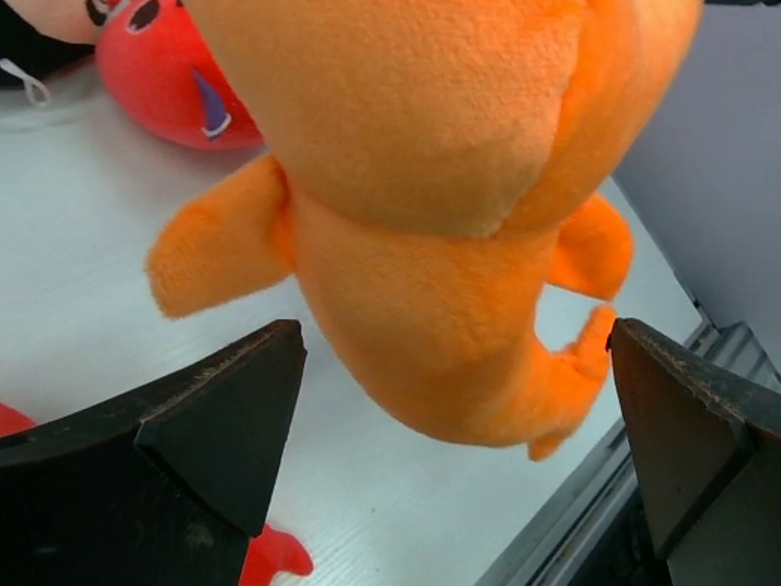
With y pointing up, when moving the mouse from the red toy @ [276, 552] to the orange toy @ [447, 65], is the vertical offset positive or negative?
positive
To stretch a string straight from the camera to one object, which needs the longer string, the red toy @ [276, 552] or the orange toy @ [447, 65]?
the red toy
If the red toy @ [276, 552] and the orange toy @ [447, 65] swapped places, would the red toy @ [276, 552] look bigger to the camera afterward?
yes
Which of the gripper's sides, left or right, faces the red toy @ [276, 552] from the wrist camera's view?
left
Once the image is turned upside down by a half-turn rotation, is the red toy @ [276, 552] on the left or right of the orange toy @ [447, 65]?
right
